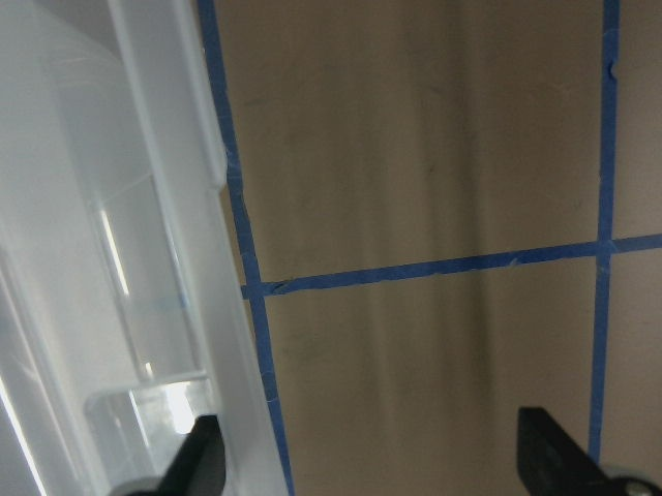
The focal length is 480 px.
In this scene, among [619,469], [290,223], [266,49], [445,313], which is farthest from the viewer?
[619,469]

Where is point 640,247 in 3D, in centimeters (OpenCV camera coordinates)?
(20.8, 0.0, 32.5)

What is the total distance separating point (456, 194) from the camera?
0.31 meters

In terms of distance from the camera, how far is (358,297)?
0.33 metres

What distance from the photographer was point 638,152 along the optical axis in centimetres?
30.8

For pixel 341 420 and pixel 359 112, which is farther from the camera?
pixel 341 420

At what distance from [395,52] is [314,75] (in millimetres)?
50

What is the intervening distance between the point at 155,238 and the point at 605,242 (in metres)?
0.30

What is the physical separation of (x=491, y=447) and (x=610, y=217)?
189 mm

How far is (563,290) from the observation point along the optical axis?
1.087 ft

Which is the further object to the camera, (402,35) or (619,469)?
(619,469)

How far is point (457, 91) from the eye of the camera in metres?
0.29

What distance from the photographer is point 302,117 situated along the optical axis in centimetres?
29.4

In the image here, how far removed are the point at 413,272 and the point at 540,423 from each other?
0.636ft

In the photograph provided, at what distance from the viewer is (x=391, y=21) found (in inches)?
11.07

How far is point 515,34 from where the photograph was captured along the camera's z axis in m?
0.29

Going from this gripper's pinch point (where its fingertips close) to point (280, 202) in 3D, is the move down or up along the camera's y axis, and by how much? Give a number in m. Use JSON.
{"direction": "up", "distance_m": 0.087}

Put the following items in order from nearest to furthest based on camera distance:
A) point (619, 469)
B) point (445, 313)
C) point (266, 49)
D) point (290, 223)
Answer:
point (266, 49) → point (290, 223) → point (445, 313) → point (619, 469)

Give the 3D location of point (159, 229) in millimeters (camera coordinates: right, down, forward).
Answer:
(-110, -11, 304)

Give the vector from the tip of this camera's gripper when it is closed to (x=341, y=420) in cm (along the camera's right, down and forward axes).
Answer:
(-0.5, 6.8, 19.2)

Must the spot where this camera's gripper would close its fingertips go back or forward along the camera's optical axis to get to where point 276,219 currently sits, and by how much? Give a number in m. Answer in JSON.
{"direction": "forward", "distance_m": 0.150}

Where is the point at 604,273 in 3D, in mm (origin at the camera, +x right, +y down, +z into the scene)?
(186, 17, 329)

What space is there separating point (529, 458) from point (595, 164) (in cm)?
23.5

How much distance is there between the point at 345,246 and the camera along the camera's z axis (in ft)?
1.04

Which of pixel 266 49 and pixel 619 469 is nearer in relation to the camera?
pixel 266 49

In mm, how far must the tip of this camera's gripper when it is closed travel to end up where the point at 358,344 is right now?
176

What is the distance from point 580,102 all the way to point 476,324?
0.519 ft
